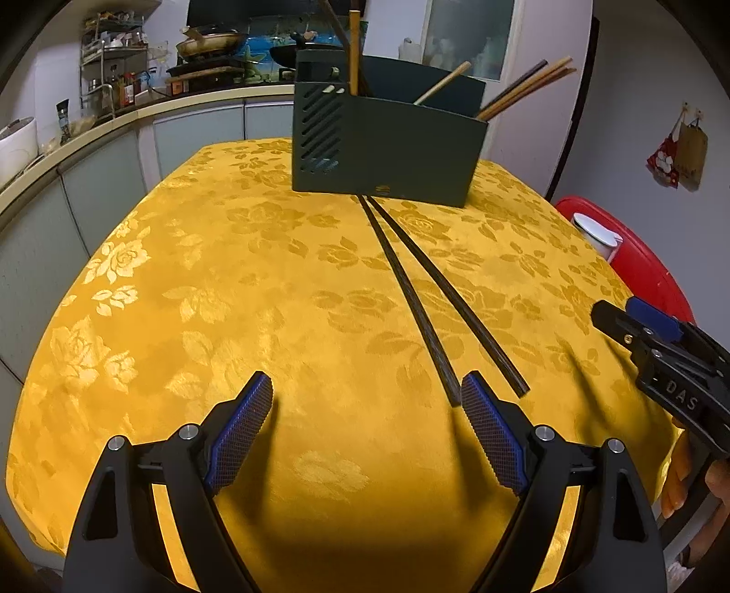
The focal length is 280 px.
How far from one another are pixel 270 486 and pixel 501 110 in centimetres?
36.8

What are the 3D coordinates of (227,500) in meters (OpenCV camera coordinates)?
(-0.060, 0.086, 0.089)

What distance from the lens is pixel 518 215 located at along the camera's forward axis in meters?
0.338

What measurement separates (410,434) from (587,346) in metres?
0.176

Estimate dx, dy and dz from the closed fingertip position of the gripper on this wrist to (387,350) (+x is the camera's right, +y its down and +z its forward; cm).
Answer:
(1.3, -0.8, 2.9)

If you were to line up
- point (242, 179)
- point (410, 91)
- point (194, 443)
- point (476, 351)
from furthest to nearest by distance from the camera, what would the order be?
1. point (242, 179)
2. point (410, 91)
3. point (476, 351)
4. point (194, 443)

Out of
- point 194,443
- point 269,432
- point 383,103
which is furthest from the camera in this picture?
point 383,103

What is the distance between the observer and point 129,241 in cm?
20.5

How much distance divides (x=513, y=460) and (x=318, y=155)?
0.301 meters

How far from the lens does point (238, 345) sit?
0.148 metres

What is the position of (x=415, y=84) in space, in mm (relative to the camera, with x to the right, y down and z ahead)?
(57, -243, 240)

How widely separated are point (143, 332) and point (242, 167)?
11.85 inches

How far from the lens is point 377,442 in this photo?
0.120 meters

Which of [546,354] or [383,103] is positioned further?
[383,103]

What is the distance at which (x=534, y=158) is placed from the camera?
0.727m

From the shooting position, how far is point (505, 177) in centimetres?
47.7

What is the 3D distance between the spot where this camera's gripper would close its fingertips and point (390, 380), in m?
0.022

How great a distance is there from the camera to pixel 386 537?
8.8 centimetres

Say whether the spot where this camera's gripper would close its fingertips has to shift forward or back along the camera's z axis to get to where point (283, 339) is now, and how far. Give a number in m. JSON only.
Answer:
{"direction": "forward", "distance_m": 0.025}

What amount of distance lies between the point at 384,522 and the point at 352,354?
0.298 ft

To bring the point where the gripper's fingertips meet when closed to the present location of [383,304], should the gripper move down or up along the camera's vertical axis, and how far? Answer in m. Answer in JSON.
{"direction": "up", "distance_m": 0.034}

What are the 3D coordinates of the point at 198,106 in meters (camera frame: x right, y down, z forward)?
(-0.566, -0.670, 0.654)

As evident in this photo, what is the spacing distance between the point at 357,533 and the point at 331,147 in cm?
31.2

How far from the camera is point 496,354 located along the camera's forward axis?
0.526 ft

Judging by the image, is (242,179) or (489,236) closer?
(489,236)

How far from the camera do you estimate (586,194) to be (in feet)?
4.879
